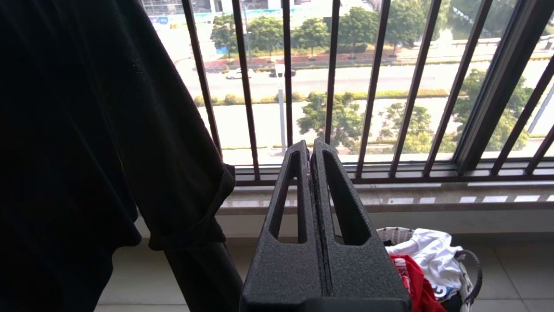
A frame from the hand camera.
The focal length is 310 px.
How far is point (267, 161) away from the red garment seen at (418, 287)?
1) 141cm
2) 65cm
-> 2
Which one is deeper in the image, point (267, 161) or the red garment seen at (418, 287)?
1) the red garment seen at (418, 287)
2) point (267, 161)
-> 2
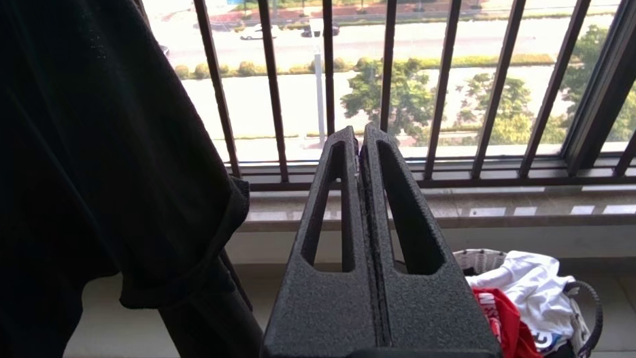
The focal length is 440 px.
How far is the white cloth seen at (529, 290) away from the red garment seen at (512, 341)?
1) 18cm
2) 25cm
3) 37cm
-> 1
Which one is deeper in the image, the white cloth seen at (529, 290) or the red garment seen at (512, 341)?
1) the white cloth
2) the red garment
-> 1
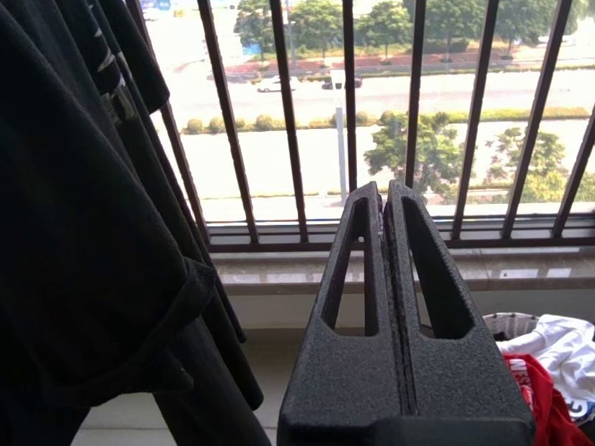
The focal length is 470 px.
How far is point (253, 162) away from point (547, 72)?
1) 64cm
2) 36cm
-> 1
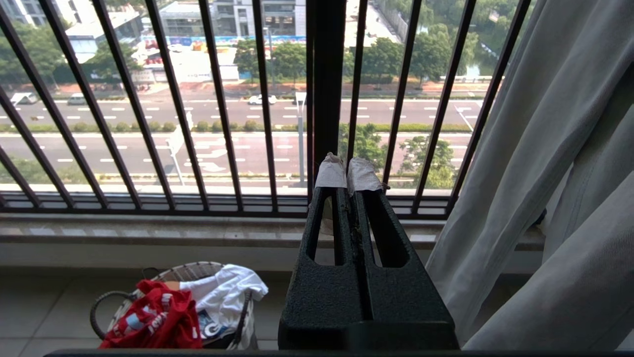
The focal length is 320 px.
How far is the bunched white garment seen at (223, 293) away from the pale grey garment seen at (535, 174)?
1) 141cm
2) 453cm
3) 78cm
4) 252cm
-> 3
